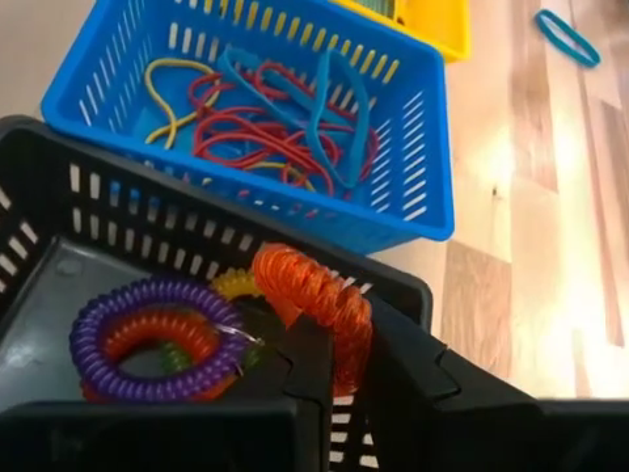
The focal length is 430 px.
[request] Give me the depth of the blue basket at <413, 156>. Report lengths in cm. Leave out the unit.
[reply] 20.7
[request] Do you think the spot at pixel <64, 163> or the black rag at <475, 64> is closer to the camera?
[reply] Not visible
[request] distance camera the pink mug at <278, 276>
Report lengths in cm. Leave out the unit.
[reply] No pink mug visible
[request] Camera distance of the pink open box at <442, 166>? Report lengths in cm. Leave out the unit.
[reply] Pink open box not visible
